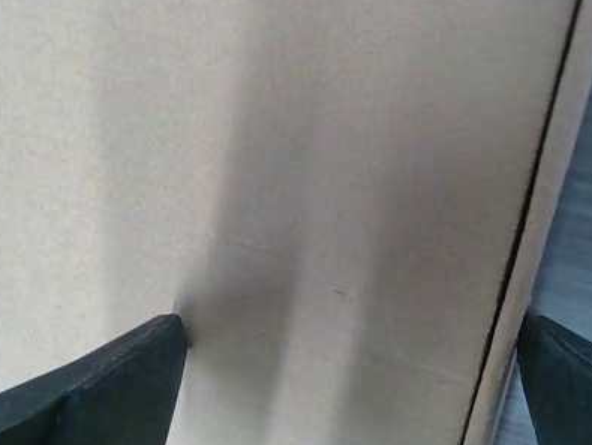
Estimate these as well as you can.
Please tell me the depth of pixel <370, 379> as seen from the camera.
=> about 13.5 centimeters
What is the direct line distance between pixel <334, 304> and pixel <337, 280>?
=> about 0.6 centimeters
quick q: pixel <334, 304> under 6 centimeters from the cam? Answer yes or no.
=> no
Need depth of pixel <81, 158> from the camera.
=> about 15.7 centimeters
